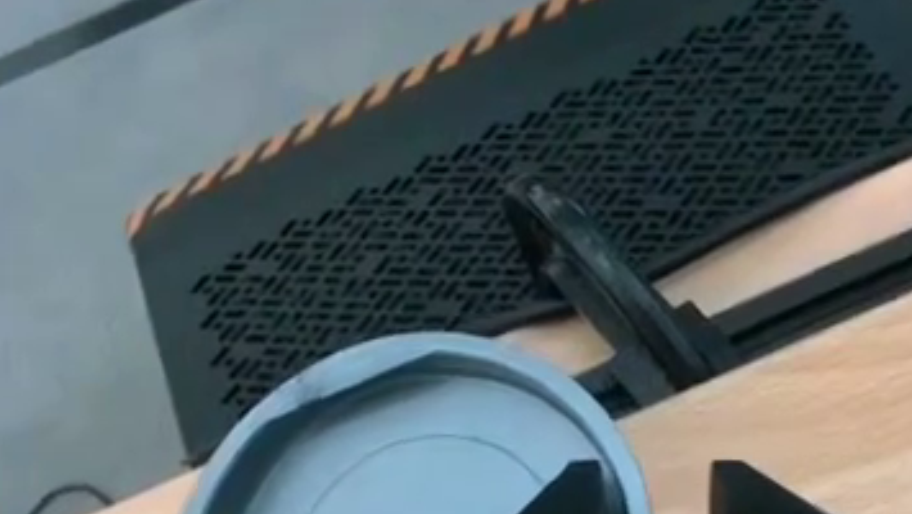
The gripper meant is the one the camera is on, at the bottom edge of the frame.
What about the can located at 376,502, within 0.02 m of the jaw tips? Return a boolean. False
